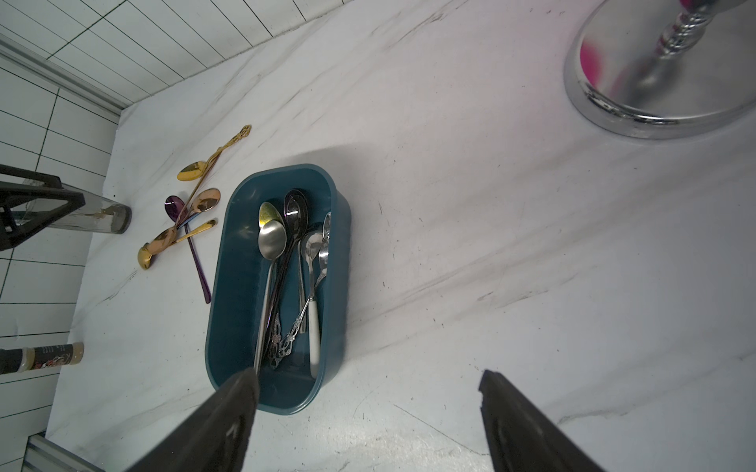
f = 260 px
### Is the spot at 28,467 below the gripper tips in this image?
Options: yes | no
yes

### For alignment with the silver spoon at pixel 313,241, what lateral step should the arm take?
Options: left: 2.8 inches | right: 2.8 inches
left: 2.8 inches

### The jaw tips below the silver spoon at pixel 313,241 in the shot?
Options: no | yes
yes

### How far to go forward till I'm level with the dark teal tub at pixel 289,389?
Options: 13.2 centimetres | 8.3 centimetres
13.2 centimetres

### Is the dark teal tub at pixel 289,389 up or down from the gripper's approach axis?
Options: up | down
down

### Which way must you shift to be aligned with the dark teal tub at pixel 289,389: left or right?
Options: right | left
left

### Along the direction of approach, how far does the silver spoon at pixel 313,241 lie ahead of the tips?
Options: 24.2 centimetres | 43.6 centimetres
24.2 centimetres

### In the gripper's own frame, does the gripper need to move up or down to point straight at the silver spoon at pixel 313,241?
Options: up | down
down

